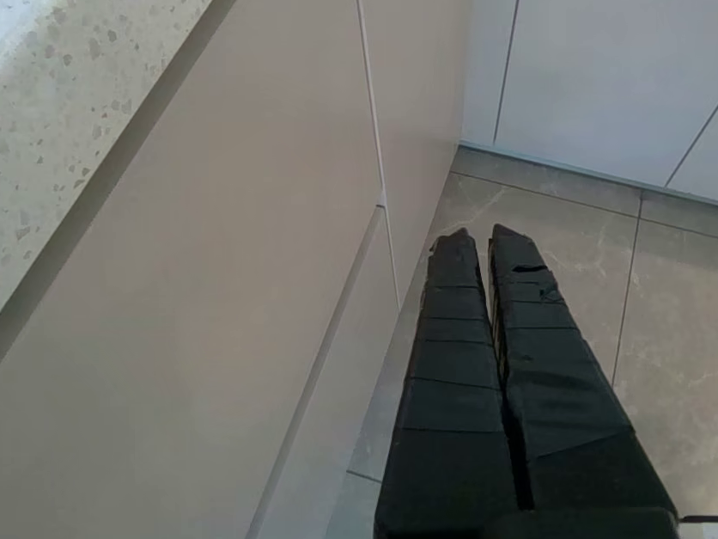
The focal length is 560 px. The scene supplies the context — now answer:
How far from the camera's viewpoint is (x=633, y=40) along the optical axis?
2.260 feet

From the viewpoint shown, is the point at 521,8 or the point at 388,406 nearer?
the point at 521,8

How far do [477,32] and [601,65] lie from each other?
178 mm

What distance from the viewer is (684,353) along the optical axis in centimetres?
85.0

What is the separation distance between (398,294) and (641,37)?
0.47 m

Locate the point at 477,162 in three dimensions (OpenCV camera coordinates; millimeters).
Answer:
(220, -199, 1022)

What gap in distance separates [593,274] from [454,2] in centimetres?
51.5

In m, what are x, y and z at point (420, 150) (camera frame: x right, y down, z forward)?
(0.074, -0.144, 0.673)

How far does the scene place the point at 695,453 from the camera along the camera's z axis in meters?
0.80

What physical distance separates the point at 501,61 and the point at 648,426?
23.52 inches

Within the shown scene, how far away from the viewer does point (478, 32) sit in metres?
0.76

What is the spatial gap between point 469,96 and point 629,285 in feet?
1.36

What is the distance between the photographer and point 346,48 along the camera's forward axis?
1.190ft

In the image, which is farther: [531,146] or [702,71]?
[531,146]

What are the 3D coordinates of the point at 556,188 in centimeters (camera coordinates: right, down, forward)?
(35.8, -14.7, 98.4)

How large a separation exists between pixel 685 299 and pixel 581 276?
7.09 inches

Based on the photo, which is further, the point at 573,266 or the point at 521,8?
the point at 573,266

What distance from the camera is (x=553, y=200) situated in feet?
3.20

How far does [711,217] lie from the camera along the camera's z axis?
0.94 meters

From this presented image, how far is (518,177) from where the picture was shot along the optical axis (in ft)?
3.28

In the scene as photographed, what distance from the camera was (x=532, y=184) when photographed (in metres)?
0.99
